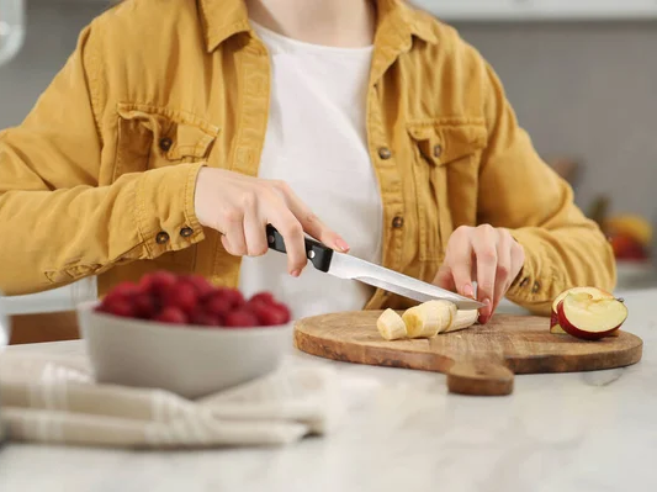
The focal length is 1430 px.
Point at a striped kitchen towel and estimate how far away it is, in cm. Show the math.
Pixel: (159, 411)
Edge pixels: (1, 398), (342, 413)
Size in pixels = √((342 − 1)² + (413 − 398)²) = 341 px
Real size ≈ 26.5 cm
Distance = focal length × real size ÷ size in pixels = 1430 × 26.5 ÷ 341 = 111.1 cm
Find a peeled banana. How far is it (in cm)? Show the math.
Pixel: (424, 321)
Edge pixels: (377, 327), (476, 313)
Size in pixels = √((476 − 377)² + (327 − 313)²) = 100 px
Real size ≈ 10.1 cm
Distance = focal length × real size ÷ size in pixels = 1430 × 10.1 ÷ 100 = 144.4 cm
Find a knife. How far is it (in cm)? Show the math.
Pixel: (370, 271)
Edge pixels: (266, 237), (483, 306)
Size in pixels = √((483 − 266)² + (306 − 237)²) = 228 px
Real size ≈ 24.0 cm
Distance = focal length × real size ÷ size in pixels = 1430 × 24.0 ÷ 228 = 150.5 cm
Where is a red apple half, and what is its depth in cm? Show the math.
Pixel: (591, 316)
Edge pixels: (557, 313), (628, 316)
Size in pixels = √((628 − 557)² + (316 − 313)²) = 71 px
Real size ≈ 7.3 cm
Distance = focal length × real size ÷ size in pixels = 1430 × 7.3 ÷ 71 = 147.0 cm
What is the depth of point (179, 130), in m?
1.816
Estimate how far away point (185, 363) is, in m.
1.129
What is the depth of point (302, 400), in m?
1.126
